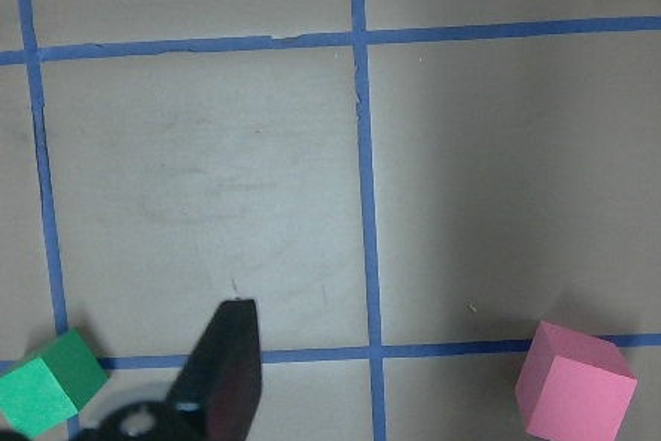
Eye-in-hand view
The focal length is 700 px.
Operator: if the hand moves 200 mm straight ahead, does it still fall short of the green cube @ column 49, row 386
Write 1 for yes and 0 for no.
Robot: 1
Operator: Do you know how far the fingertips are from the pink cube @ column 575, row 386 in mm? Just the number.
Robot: 346
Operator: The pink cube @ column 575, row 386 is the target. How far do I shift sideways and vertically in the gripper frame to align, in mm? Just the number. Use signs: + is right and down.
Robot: (89, 186)
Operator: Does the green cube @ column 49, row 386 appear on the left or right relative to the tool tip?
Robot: left
